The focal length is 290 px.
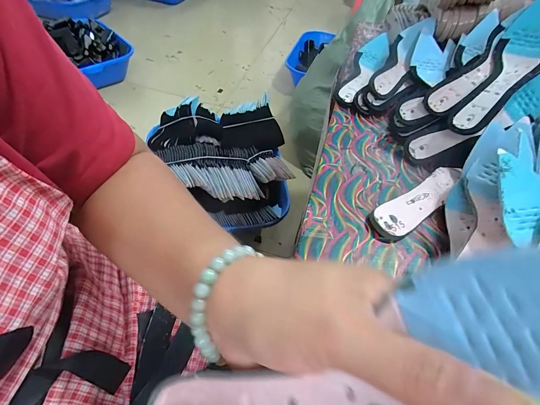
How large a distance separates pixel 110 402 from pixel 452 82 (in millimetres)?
576

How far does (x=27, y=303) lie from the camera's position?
0.176 meters

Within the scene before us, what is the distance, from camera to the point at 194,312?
14.2 centimetres

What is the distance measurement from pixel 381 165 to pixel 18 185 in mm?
401

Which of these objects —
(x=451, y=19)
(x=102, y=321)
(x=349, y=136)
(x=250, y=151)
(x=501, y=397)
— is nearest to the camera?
(x=501, y=397)

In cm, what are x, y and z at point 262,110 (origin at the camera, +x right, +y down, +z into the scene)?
(-3.1, -38.1, 119.8)

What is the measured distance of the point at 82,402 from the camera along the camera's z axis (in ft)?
0.800

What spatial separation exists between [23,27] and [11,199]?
99 mm

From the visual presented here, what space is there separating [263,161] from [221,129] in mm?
318

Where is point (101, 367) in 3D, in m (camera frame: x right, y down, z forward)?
(-0.144, 0.141, 0.246)

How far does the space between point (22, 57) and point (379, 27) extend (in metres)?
0.832

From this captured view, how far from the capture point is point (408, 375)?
0.320 feet

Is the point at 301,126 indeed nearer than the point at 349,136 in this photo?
No

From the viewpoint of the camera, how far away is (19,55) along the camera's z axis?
16.3 cm

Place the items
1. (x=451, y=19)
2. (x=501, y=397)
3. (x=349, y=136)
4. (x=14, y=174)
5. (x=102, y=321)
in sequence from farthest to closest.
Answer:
(x=451, y=19), (x=349, y=136), (x=102, y=321), (x=14, y=174), (x=501, y=397)

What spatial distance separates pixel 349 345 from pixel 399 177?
1.154 ft

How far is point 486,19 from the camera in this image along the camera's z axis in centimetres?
52.2

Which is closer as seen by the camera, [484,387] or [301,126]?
[484,387]

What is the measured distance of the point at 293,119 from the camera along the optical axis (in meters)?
1.353

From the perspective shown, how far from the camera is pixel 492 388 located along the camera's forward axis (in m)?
0.087

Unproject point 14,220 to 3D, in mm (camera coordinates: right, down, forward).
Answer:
(-149, 11, 169)

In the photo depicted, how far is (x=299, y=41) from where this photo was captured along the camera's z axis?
2164 mm

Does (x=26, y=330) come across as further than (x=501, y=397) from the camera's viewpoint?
Yes
